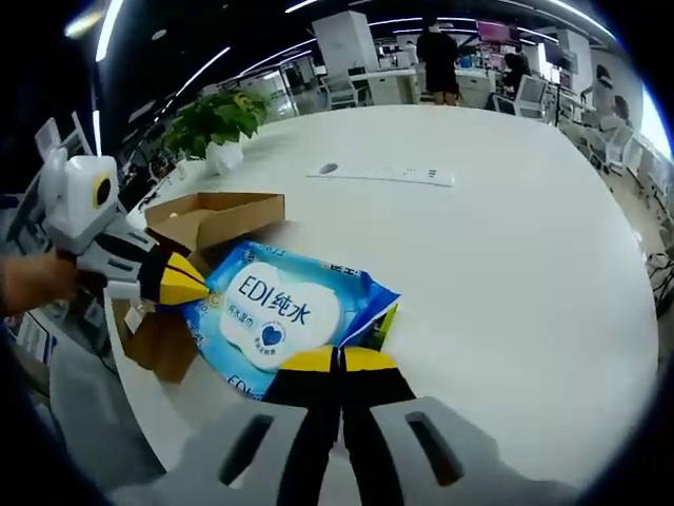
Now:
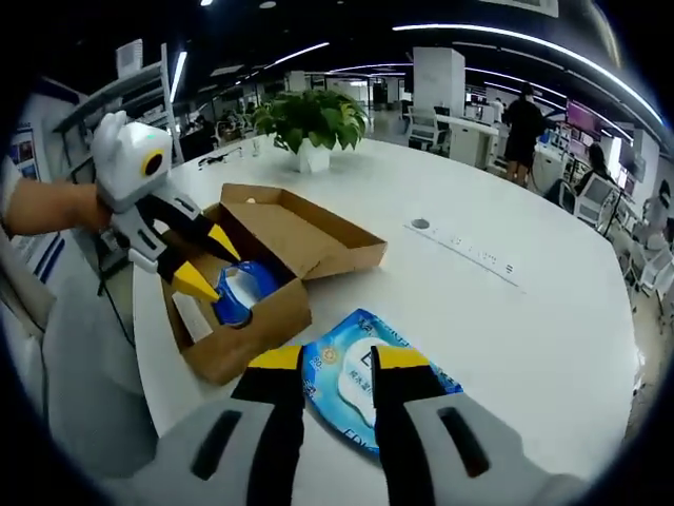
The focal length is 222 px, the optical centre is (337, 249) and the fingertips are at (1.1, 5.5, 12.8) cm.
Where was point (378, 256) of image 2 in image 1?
[279, 211]
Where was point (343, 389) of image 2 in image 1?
[225, 328]
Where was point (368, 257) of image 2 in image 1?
[261, 213]
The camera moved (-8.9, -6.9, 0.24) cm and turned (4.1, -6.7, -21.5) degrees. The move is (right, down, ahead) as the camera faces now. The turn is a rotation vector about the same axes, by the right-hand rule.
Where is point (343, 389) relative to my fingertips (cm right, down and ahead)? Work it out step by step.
Same point in image 1: (225, 328)
Lens distortion: too large to triangulate
Depth by eye: about 18.1 cm
Right of the camera: about 0.6 cm
Down from the camera: about 13.3 cm
From the fingertips = (right, down, depth) - fingertips = (0.6, 13.3, 18.1) - (1.1, 5.5, 12.8) = (-0.5, 7.8, 5.3) cm
Between the fingers? no
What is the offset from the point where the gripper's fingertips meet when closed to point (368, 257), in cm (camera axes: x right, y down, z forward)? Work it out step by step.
Same point in image 1: (261, 213)
Lens distortion: small
With the camera's turn undone = (261, 213) rotated by (-4.1, 6.7, 21.5) degrees = (304, 210)
Disparity in x = 304 - 368 = -64 px
Pixels from centre = 304 - 337 = -33 px
Depth = (focal length * move right - pixels from centre * move ahead) / disparity = (222 * (-8.9) - (-33) * 0.24) / (-64) = (-1975.8 - (-7.92)) / (-64) = -1967.88 / (-64) = 30.7 cm
Right of the camera = (x - centre x) * depth / focal length = (368 - 337) * 30.7 / 222 = 4.3 cm
Down from the camera = (y - centre y) * depth / focal length = (257 - 249) * 30.7 / 222 = 1.1 cm
From the fingertips = (right, down, depth) - fingertips = (4.3, 1.1, 30.7) - (1.1, 5.5, 12.8) = (3.2, -4.4, 17.9) cm
Between the fingers? no
